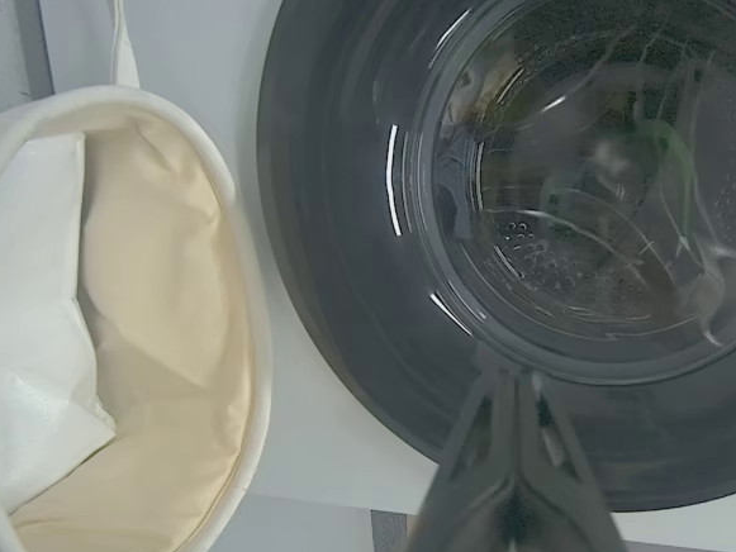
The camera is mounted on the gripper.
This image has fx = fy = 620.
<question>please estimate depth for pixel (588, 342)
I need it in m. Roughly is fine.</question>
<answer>0.44 m.</answer>
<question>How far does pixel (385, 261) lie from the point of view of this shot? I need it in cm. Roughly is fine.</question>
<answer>47 cm.</answer>
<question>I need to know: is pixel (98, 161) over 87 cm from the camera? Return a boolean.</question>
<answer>False</answer>
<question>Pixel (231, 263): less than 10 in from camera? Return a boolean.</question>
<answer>False</answer>
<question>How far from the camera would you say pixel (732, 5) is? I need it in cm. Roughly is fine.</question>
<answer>37 cm.</answer>
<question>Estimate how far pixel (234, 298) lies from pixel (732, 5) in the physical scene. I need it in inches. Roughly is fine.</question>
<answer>15 in.</answer>
